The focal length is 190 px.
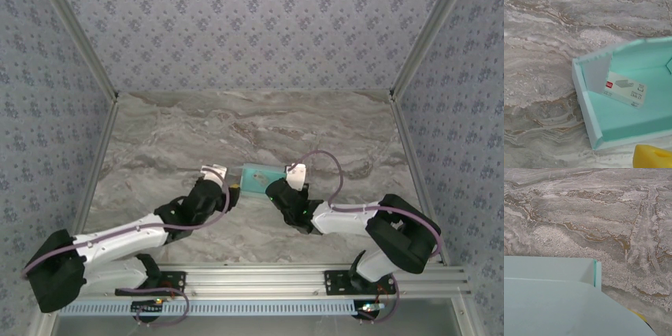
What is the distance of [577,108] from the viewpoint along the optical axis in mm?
246

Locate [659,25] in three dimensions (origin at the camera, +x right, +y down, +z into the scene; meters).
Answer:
(0.127, -0.105, 0.356)

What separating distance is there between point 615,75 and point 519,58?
0.14m

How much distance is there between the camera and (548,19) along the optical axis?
33.1cm

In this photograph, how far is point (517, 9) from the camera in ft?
1.10

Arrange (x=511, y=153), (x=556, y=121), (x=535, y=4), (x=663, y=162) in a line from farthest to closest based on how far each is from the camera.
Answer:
(x=535, y=4)
(x=556, y=121)
(x=511, y=153)
(x=663, y=162)

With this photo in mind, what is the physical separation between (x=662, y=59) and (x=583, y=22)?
5.69 inches

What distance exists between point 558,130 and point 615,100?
0.09 metres

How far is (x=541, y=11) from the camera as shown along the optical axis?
0.34 meters

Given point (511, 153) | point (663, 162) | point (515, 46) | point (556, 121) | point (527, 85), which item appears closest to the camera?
point (663, 162)

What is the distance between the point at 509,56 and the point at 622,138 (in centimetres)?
19.7

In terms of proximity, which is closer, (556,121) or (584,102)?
(584,102)

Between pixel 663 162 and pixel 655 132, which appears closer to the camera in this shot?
pixel 663 162

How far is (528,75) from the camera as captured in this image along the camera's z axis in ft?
0.86

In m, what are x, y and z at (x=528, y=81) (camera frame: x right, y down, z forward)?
(-0.083, -0.003, 0.257)

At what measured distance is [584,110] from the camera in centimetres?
21.4

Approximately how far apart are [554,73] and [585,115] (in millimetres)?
86

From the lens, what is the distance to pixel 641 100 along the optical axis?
25.2 centimetres

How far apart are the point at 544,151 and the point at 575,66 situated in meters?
0.10

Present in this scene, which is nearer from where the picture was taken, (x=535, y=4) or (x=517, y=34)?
(x=517, y=34)

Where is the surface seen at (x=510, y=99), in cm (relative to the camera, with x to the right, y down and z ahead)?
(-10.2, 2.0, 23.9)

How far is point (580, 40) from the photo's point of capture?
0.31 m

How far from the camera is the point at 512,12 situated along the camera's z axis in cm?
32.9
